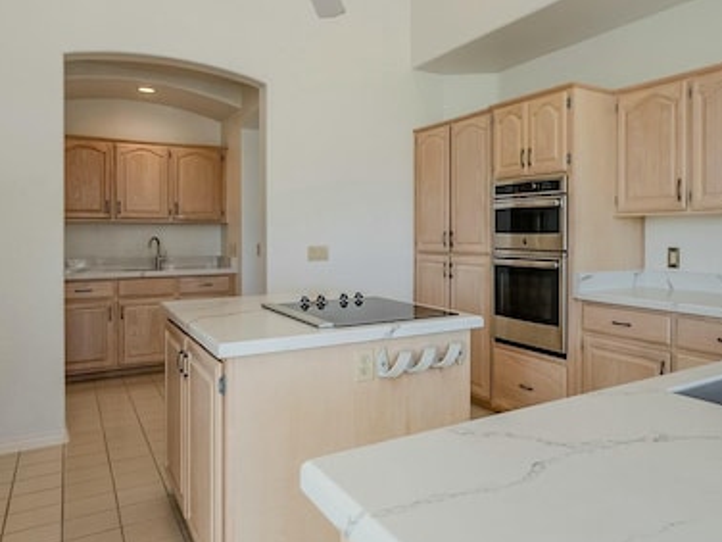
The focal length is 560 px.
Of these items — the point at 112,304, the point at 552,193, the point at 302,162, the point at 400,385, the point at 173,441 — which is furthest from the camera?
the point at 112,304

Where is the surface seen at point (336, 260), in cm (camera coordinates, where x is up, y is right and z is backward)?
(9, -15, -433)

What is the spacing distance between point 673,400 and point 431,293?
3417mm

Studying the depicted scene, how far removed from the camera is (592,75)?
3615mm

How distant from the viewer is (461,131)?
13.1 ft

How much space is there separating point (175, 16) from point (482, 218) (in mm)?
2355

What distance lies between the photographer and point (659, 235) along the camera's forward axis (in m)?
3.23

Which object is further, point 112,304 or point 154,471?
point 112,304

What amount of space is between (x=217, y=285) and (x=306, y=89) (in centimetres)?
221

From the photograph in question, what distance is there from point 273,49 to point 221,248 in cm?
280

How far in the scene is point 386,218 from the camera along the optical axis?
4484 millimetres

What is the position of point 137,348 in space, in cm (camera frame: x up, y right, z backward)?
(-66, -188, -535)

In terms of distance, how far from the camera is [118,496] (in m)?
2.93

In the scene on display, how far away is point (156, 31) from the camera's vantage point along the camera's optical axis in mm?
3752

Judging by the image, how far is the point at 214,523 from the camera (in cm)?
194

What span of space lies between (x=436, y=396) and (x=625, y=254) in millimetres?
1826

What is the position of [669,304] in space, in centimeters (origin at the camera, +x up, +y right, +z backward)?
(-17, 152, -257)

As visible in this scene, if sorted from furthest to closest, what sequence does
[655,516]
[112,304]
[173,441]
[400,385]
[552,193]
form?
[112,304] → [552,193] → [173,441] → [400,385] → [655,516]

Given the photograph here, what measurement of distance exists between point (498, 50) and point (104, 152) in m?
3.71

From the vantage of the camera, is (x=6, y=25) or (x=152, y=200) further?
(x=152, y=200)

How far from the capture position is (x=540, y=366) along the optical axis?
333cm

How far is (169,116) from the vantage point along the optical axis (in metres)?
6.08

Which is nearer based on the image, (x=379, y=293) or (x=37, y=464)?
(x=37, y=464)
